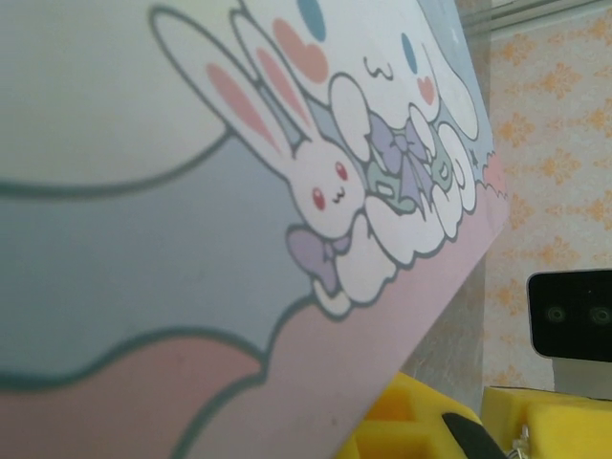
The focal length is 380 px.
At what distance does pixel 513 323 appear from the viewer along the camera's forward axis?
60.6 centimetres

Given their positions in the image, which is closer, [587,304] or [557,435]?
[557,435]

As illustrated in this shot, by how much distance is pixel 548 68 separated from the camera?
619 mm

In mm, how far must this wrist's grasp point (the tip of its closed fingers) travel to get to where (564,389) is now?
154

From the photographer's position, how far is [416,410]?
6.4 centimetres

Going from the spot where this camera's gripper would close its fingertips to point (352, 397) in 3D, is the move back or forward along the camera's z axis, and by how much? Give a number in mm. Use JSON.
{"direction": "back", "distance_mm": 37}

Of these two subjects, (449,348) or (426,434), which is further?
(449,348)

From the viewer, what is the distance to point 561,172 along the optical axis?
59.5cm

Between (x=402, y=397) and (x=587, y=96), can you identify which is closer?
(x=402, y=397)

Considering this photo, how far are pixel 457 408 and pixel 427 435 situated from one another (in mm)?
11

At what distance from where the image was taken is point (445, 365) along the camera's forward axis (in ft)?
1.385

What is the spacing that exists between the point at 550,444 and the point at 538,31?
29.27 inches

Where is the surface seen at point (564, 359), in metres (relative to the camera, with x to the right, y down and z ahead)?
(0.126, 0.062, 0.178)

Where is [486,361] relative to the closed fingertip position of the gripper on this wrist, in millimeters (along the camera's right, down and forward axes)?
(308, 185, 530)

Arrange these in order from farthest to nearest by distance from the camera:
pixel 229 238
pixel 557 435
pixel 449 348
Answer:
pixel 449 348 > pixel 557 435 > pixel 229 238

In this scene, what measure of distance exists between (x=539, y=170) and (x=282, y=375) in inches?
27.53

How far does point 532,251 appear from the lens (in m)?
0.608

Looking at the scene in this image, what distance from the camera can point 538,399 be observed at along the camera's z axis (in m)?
0.115

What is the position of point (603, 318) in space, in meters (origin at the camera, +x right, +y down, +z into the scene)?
(0.136, 0.040, 0.168)

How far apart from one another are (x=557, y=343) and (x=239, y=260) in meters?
0.192

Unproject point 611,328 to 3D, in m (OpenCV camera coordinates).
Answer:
(0.138, 0.044, 0.166)

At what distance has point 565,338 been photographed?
0.177m

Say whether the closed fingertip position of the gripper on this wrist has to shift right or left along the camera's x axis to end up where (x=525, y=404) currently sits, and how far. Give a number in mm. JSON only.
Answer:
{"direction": "right", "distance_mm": 63}

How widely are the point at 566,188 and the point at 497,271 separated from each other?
0.166 metres

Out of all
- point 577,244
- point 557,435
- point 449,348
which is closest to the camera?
point 557,435

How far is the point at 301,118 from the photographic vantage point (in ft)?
0.201

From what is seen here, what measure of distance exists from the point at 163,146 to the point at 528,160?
71.3 cm
